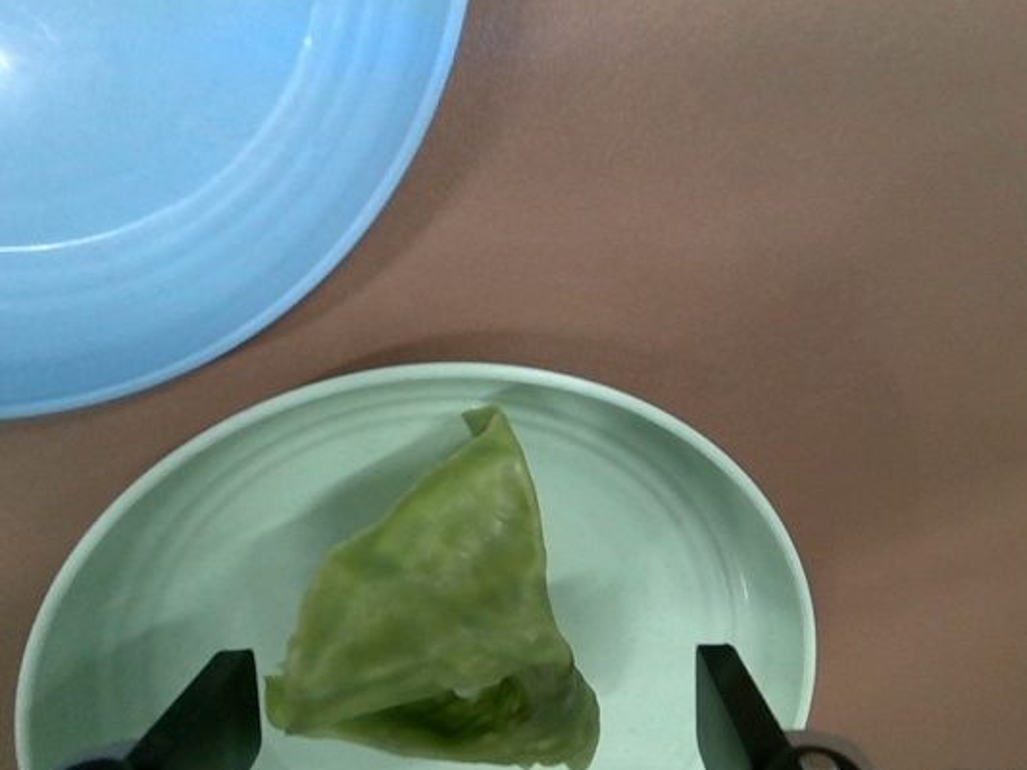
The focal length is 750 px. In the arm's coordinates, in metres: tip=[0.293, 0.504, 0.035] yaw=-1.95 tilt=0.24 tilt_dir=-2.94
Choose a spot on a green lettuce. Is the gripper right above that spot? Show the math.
Green lettuce: pixel (437, 624)
Going straight down, the gripper lands at: (478, 657)
Error right in the image: about -0.009 m
Error up in the image: about 0.019 m
Image right, in the arm's axes = (cos(yaw), sin(yaw)) = (cos(-1.95), sin(-1.95)) = (-0.370, -0.929)
Image up, in the arm's axes = (-sin(yaw), cos(yaw)) = (0.929, -0.370)
Move = error right * image right + error up * image up = -0.009 * (-0.370, -0.929) + 0.019 * (0.929, -0.370) = (0.021, 0.001) m
Target = tip + move = (0.293, 0.504) + (0.021, 0.001) = (0.314, 0.505) m
Length of the move = sqrt(0.021^2 + 0.001^2) = 0.021 m
Lined up (within 0.02 m)? 0.021 >= 0.02, so no
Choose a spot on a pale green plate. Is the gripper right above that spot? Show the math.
Pale green plate: pixel (677, 520)
Going straight down, the gripper lands at: (478, 657)
Error right in the image: about 0.055 m
Error up in the image: about 0.013 m
Image right, in the arm's axes = (cos(yaw), sin(yaw)) = (cos(-1.95), sin(-1.95)) = (-0.370, -0.929)
Image up, in the arm's axes = (-sin(yaw), cos(yaw)) = (0.929, -0.370)
Move = error right * image right + error up * image up = 0.055 * (-0.370, -0.929) + 0.013 * (0.929, -0.370) = (-0.008, -0.056) m
Target = tip + move = (0.293, 0.504) + (-0.008, -0.056) = (0.285, 0.448) m
Length of the move = sqrt((-0.008)^2 + (-0.056)^2) = 0.057 m
Lined up (within 0.02 m)? 0.057 >= 0.02, so no
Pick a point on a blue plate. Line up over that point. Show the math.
Blue plate: pixel (141, 153)
Going straight down, the gripper lands at: (478, 657)
Error right in the image: about -0.064 m
Error up in the image: about 0.107 m
Image right, in the arm's axes = (cos(yaw), sin(yaw)) = (cos(-1.95), sin(-1.95)) = (-0.370, -0.929)
Image up, in the arm's axes = (-sin(yaw), cos(yaw)) = (0.929, -0.370)
Move = error right * image right + error up * image up = -0.064 * (-0.370, -0.929) + 0.107 * (0.929, -0.370) = (0.123, 0.020) m
Target = tip + move = (0.293, 0.504) + (0.123, 0.020) = (0.416, 0.524) m
Length of the move = sqrt(0.123^2 + 0.020^2) = 0.125 m
Lined up before moving (within 0.02 m)? 0.125 >= 0.02, so no
